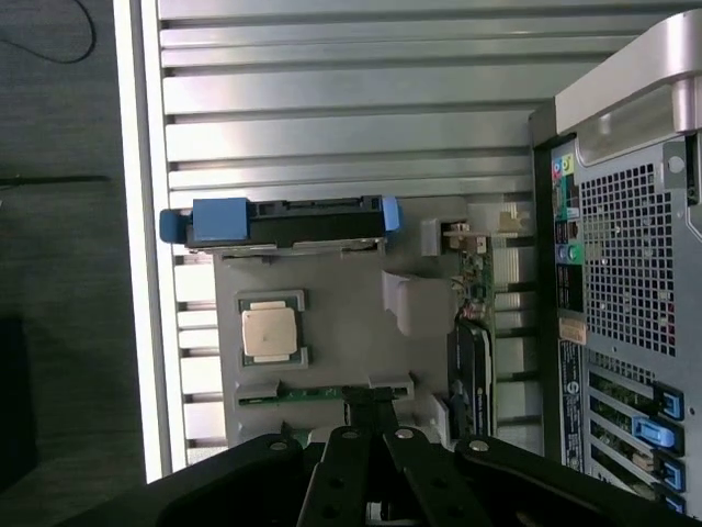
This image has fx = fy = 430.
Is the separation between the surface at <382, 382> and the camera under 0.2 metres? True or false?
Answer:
False.
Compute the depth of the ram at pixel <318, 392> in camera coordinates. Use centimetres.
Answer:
About 35.7 centimetres.
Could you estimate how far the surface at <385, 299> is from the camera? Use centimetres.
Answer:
About 36.7 centimetres.
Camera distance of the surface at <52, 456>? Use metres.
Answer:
About 1.219 metres.
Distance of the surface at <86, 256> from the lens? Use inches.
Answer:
About 47.5 inches.
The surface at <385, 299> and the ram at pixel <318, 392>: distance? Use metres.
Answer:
About 0.095 metres.
